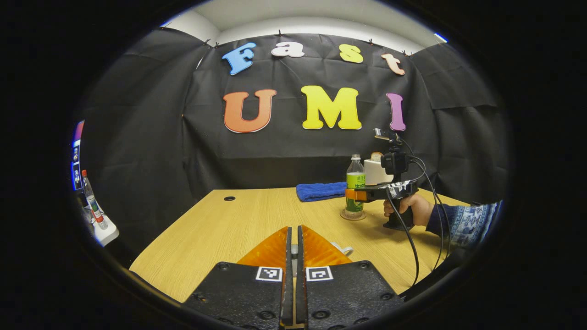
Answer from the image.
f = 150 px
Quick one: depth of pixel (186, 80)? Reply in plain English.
The depth is 59.1 cm.

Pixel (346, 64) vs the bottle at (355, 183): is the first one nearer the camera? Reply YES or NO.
NO

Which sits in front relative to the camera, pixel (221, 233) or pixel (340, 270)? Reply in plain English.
Pixel (340, 270) is closest.

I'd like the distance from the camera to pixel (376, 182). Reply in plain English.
It's roughly 60.8 cm from the lens.

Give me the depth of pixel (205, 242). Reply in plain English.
27.3 cm.

